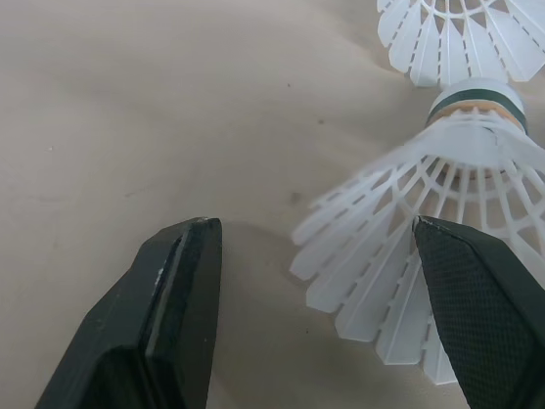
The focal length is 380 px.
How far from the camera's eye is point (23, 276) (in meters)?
0.09

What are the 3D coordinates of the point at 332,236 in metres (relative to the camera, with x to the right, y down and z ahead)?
(0.016, 0.009, 0.105)

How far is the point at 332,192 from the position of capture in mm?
109

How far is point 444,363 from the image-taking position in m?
0.09

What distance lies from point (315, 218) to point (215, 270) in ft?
0.10

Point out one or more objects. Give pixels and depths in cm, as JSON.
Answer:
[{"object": "white shuttlecock", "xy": [454, 213], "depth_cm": 11.1}]

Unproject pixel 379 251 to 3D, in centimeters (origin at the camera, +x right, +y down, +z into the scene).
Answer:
(2.9, 1.3, 10.5)

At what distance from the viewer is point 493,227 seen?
0.348 ft

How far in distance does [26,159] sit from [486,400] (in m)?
0.13

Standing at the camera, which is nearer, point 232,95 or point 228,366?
point 228,366

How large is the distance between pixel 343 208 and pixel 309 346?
1.51 inches

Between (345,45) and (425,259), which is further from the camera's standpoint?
(345,45)

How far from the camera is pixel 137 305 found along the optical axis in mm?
63

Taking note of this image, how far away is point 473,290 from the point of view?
2.84 inches

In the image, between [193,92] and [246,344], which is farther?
[193,92]

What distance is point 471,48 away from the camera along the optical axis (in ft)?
0.44

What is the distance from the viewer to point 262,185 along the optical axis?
0.361 ft
